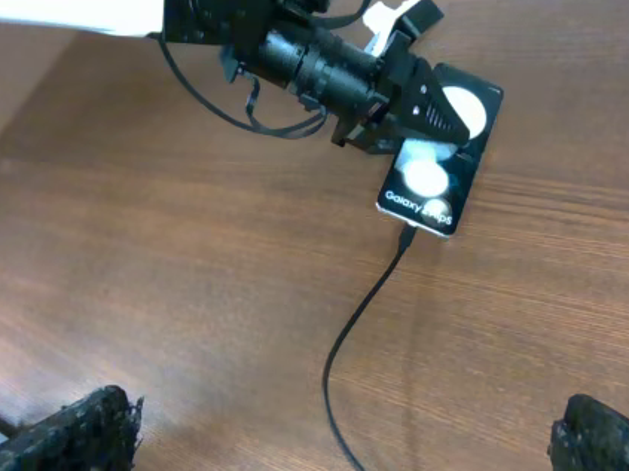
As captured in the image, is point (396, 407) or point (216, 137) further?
point (216, 137)

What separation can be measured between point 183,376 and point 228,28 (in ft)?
0.991

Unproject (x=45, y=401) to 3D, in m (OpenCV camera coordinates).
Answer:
(-0.274, 0.171, 0.512)

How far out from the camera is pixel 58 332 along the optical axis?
0.558 metres

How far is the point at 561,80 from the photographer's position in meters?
0.430

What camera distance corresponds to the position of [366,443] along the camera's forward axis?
0.348m

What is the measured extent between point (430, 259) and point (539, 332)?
0.340 feet

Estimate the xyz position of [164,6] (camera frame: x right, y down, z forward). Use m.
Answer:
(-0.088, -0.136, 0.293)

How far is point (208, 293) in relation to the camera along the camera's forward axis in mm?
488

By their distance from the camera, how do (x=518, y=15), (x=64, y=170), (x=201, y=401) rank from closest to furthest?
(x=201, y=401), (x=518, y=15), (x=64, y=170)

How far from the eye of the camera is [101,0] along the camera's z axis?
0.276 metres

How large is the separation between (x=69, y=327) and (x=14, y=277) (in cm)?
16.0

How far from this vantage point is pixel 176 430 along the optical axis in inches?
16.71

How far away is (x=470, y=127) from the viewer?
1.428 feet

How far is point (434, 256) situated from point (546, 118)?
0.164 m

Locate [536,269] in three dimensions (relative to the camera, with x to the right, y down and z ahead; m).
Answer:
(0.169, 0.026, 0.354)

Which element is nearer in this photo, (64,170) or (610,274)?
(610,274)

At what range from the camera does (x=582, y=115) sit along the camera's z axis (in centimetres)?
40.2

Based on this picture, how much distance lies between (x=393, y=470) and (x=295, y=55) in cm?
30.7

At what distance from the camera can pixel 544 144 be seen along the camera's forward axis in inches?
15.89

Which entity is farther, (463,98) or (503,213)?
(463,98)

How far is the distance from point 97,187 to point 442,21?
1.616ft

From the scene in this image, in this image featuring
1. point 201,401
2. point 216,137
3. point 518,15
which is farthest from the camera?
point 216,137
